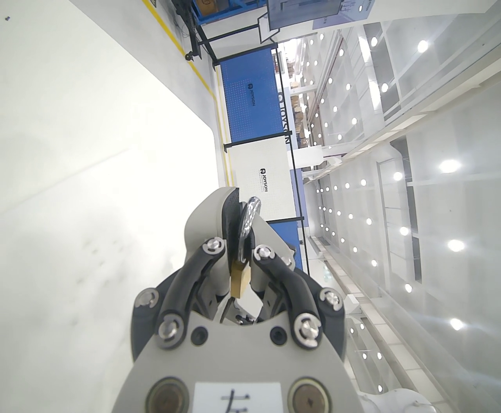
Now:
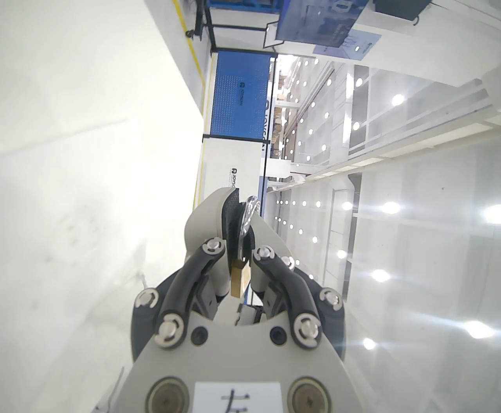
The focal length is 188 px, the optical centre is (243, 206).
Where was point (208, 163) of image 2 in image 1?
[236, 170]
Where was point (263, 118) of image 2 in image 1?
[279, 111]
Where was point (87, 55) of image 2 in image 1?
[73, 104]
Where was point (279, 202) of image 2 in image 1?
[319, 190]
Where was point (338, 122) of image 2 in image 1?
[363, 89]
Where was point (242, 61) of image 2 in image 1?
[245, 64]
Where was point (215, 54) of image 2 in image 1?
[218, 67]
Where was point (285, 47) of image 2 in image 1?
[282, 34]
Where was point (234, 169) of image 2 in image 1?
[262, 170]
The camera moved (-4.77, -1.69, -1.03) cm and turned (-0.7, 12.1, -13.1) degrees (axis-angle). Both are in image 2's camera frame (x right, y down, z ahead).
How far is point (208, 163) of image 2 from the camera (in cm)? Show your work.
In image 1: (236, 170)
Lens distortion: small
With the camera's turn undone = (236, 170) rotated by (0.7, -12.1, 13.1) degrees = (205, 161)
Disparity in x = 205 − 208 = -3 px, too small to triangulate
Estimated depth ≈ 305.4 cm
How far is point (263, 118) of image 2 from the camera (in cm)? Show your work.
In image 1: (279, 111)
Lens distortion: small
With the camera's turn undone = (279, 111) rotated by (0.7, -12.1, 13.1) degrees = (260, 117)
Disparity in x = 260 − 263 = -3 px, too small to triangulate
Estimated depth ≈ 290.2 cm
